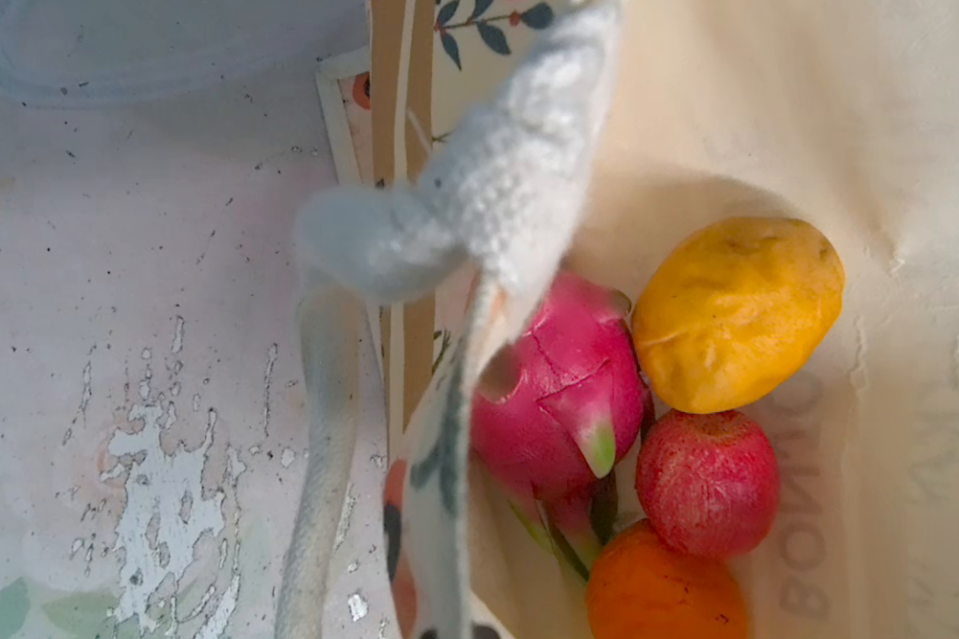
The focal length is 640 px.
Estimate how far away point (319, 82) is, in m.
0.341
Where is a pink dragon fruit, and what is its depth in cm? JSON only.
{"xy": [552, 424], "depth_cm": 24.2}
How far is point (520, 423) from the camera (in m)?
0.240
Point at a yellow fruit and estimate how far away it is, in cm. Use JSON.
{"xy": [738, 308], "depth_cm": 23.5}
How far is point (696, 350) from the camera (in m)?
0.240
